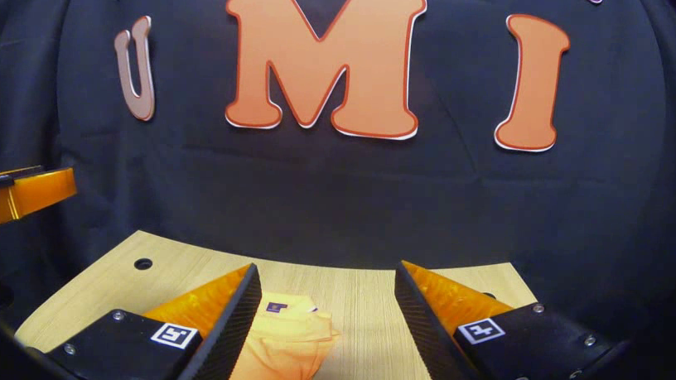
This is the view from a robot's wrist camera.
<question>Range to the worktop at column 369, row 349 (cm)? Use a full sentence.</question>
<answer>The z-distance from the camera to the worktop at column 369, row 349 is 38.1cm.</answer>
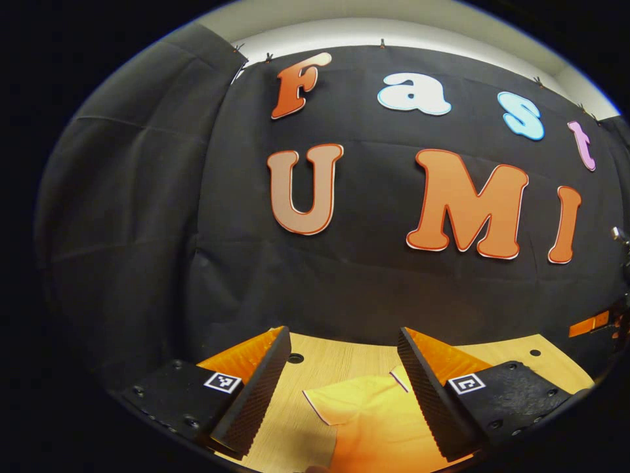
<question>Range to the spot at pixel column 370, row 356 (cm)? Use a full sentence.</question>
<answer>The z-distance from the camera to the spot at pixel column 370, row 356 is 55.3cm.</answer>
